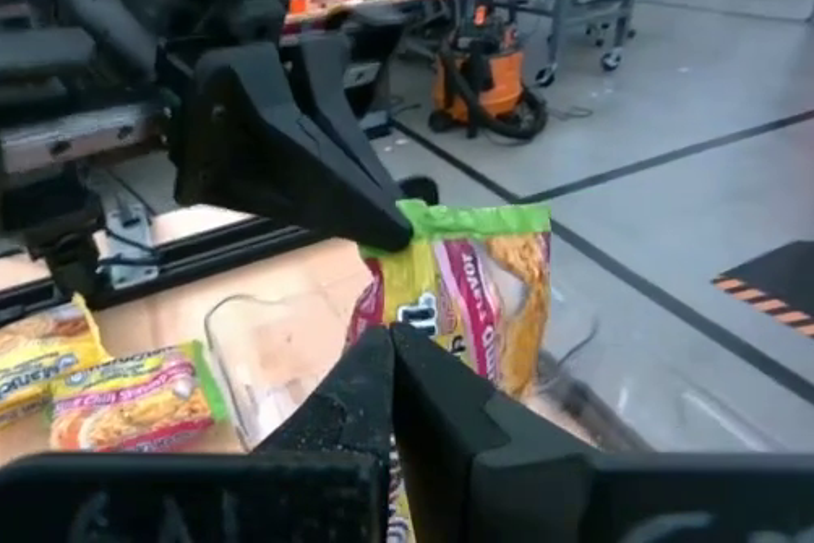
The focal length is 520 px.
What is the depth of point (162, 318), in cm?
55.7
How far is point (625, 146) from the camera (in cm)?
263.0
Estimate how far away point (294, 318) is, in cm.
54.1
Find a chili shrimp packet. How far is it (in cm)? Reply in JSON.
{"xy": [138, 404], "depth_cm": 42.2}
